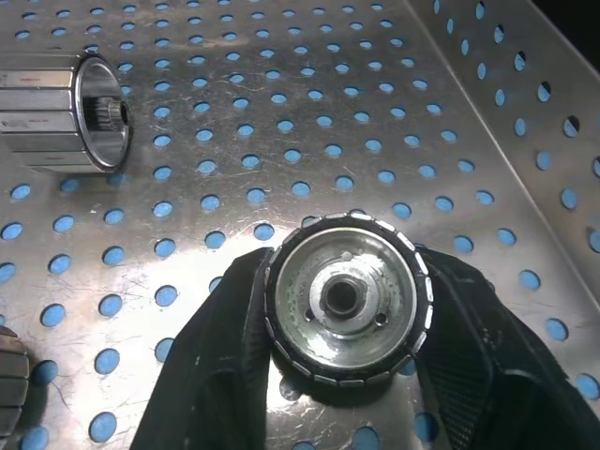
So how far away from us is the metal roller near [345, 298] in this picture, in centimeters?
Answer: Estimated at 8.9 cm.
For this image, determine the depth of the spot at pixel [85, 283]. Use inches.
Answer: That's 4.1 in.
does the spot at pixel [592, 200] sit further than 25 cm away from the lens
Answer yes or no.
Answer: No.
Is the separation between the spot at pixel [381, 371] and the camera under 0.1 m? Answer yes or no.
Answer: Yes.
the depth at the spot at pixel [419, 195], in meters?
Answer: Depth: 0.121 m.
